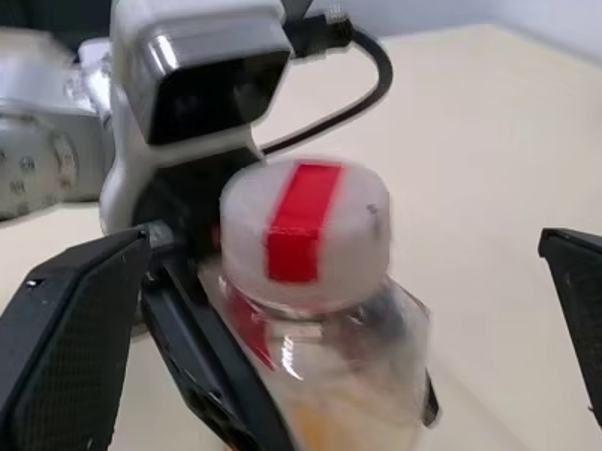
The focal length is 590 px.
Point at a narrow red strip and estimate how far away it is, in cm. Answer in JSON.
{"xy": [291, 240], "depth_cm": 12.7}
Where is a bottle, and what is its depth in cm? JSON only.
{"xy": [328, 327], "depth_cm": 13.4}
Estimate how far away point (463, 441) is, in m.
0.278
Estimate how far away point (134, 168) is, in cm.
19.6
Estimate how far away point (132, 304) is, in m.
0.093
